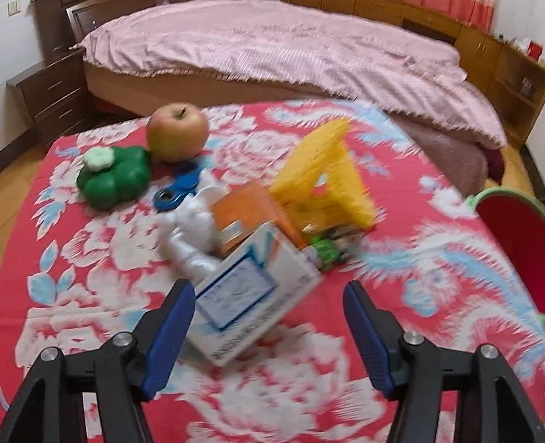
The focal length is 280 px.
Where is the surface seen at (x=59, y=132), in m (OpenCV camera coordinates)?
(-1.208, -0.491, 1.161)

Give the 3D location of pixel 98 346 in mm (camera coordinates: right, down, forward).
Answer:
(-135, 98, 167)

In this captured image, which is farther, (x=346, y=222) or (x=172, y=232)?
(x=346, y=222)

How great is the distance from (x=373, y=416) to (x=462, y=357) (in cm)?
12.2

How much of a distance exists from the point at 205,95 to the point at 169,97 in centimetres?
20.0

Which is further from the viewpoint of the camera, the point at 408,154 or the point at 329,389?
the point at 408,154

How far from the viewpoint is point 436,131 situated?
24.13 inches

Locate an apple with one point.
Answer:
(178, 132)

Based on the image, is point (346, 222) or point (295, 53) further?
point (295, 53)

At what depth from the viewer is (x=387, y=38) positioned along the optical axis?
1235 millimetres

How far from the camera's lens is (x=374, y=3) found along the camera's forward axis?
2.038m

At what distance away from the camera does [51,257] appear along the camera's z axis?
8.33 inches

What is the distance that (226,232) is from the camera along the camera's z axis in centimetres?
19.3

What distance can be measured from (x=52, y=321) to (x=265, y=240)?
0.203m

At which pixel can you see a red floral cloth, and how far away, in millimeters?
(320, 387), 163 millimeters

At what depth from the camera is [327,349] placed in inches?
7.18

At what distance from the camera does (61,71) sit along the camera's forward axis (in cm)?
98.0

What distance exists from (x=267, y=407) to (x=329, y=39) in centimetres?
132.0

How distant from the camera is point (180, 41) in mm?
912
